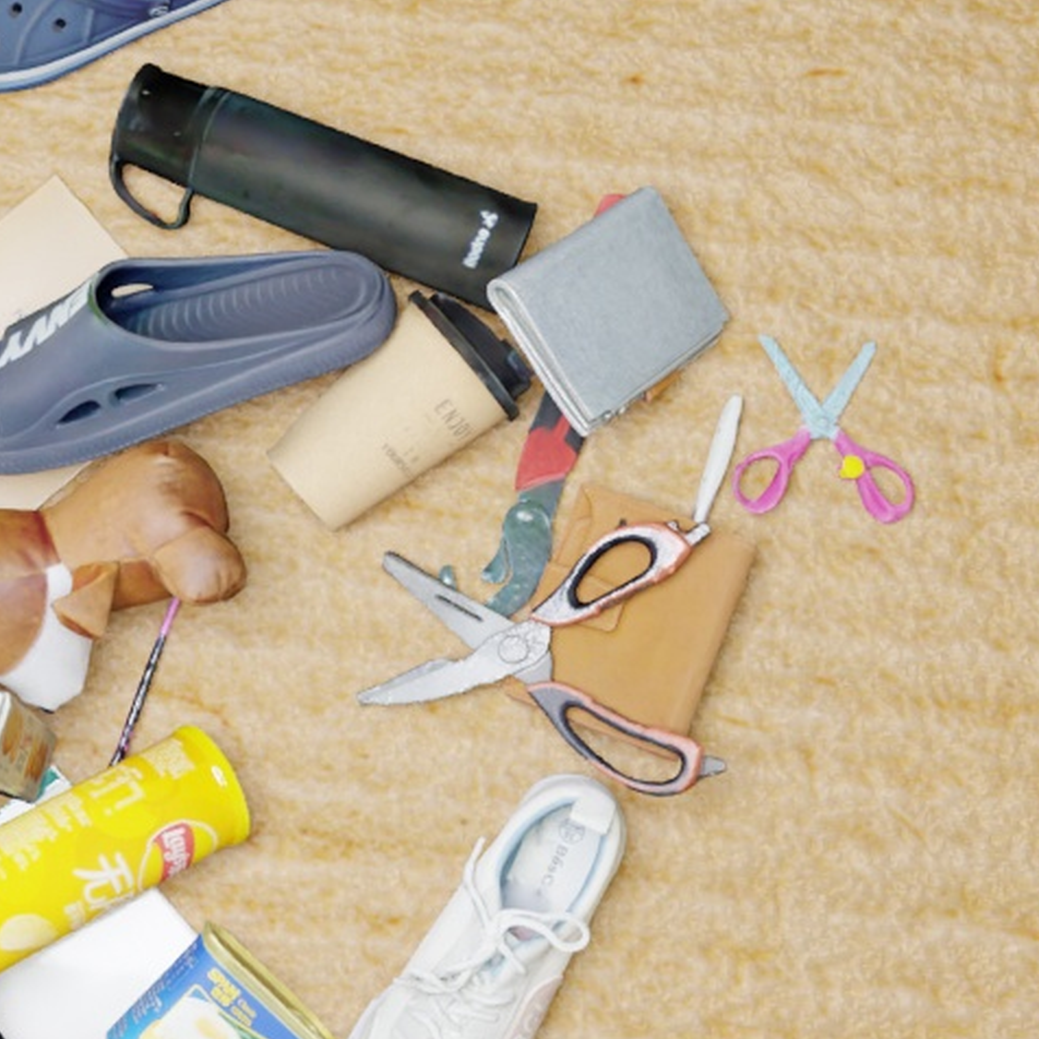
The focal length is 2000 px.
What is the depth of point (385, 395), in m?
1.079
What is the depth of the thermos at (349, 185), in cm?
115.8
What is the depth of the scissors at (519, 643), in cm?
110.5
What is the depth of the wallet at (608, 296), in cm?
113.8
